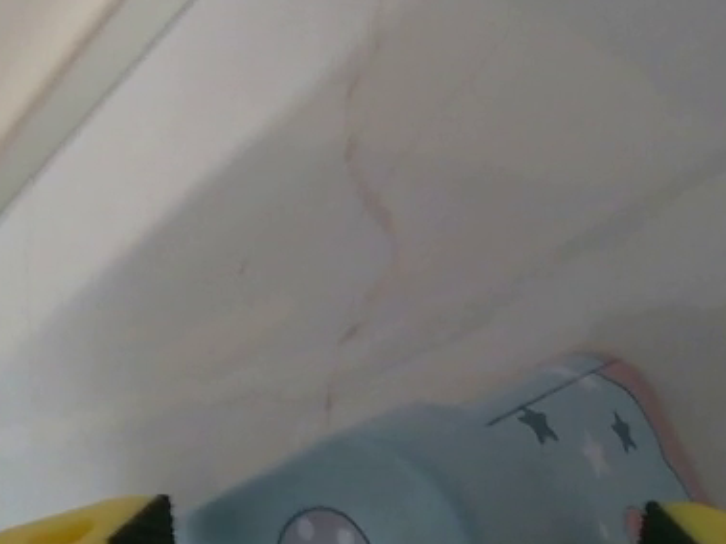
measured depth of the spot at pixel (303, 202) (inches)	7
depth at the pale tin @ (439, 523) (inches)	3
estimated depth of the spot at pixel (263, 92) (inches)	7
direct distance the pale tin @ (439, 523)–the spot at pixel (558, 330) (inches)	3
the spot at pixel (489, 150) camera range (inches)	6
